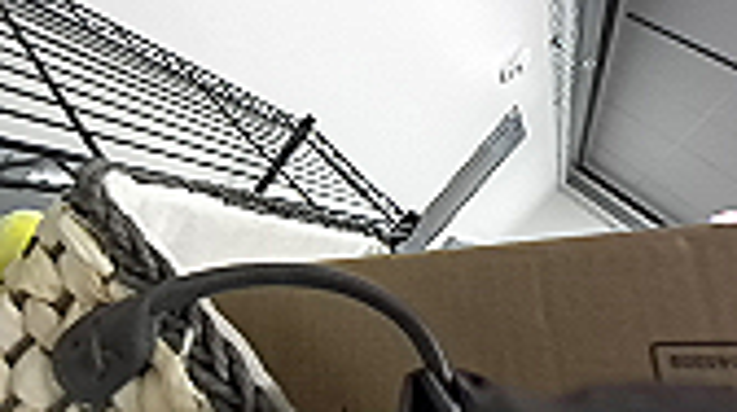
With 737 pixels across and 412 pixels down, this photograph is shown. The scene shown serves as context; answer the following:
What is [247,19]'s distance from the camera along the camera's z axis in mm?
647

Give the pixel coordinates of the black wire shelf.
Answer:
[164, 133]

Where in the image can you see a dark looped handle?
[274, 278]

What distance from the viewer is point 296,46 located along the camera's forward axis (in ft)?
2.38

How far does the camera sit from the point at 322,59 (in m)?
0.78

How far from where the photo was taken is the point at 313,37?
73.8 cm

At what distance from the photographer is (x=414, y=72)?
3.234 ft
